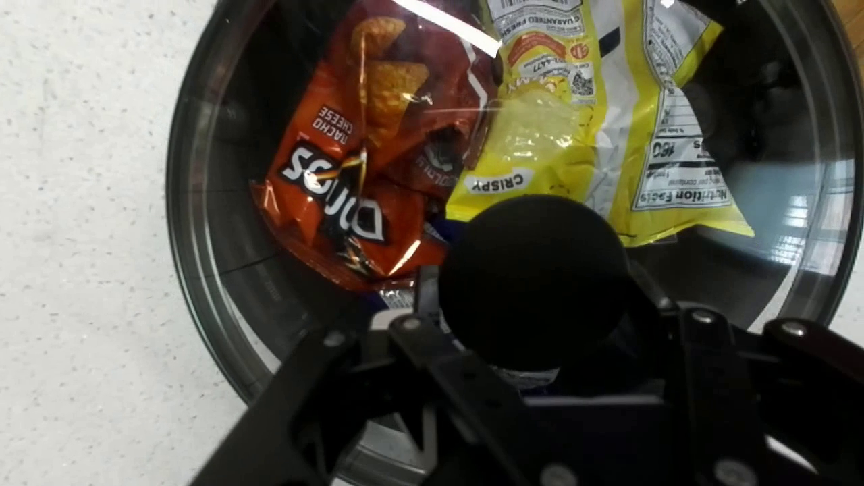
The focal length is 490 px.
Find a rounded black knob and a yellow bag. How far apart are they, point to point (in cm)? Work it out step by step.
Rounded black knob: at (533, 283), depth: about 14.8 cm
Yellow bag: at (601, 136), depth: about 18.0 cm
Difference across the image: about 6.0 cm
Depth difference = 18.0 - 14.8 = 3.2 cm
Distance = sqrt(difference across the image^2 + depth difference^2) = sqrt(6.0^2 + 3.2^2) = 6.8 cm
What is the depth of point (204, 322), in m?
0.208
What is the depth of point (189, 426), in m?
0.312
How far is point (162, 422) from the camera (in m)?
0.310
